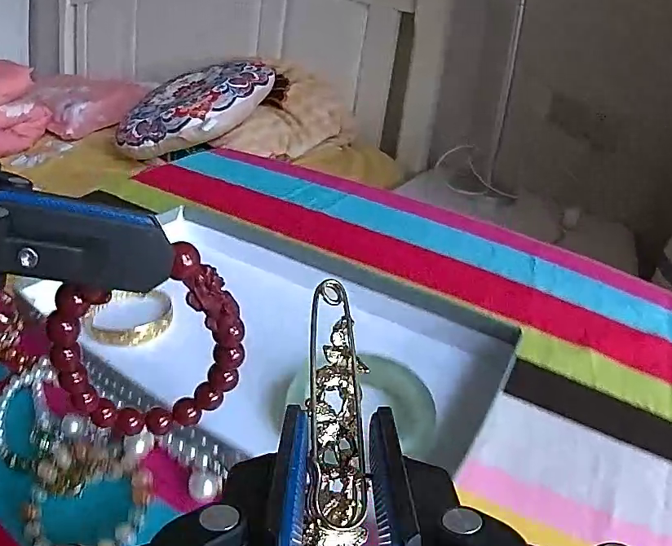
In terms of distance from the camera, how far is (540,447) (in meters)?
0.257

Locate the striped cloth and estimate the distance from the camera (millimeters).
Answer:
[656, 495], 224 millimeters

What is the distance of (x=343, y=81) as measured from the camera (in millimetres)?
1206

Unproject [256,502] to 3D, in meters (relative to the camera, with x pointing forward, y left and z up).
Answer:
(0.085, 0.015, -0.042)

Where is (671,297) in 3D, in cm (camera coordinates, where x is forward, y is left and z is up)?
(43.4, -34.5, -2.0)

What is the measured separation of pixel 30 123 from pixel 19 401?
1.229m

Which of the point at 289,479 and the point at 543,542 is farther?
the point at 543,542

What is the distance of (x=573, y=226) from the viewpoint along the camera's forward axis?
936mm

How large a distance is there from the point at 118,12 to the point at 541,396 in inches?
70.76

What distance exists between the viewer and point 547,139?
1031 millimetres

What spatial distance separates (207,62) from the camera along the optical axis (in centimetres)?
138.3

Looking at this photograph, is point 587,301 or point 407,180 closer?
point 587,301

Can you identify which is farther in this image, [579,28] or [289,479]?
[579,28]

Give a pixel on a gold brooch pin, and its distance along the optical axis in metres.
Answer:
[333,414], 0.119 metres

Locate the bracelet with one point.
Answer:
(159, 365)

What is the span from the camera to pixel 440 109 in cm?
113.1

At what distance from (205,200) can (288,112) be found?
673 mm

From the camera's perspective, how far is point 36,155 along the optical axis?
3.576 ft

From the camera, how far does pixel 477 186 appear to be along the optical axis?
108.2 cm

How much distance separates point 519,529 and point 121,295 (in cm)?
29.5
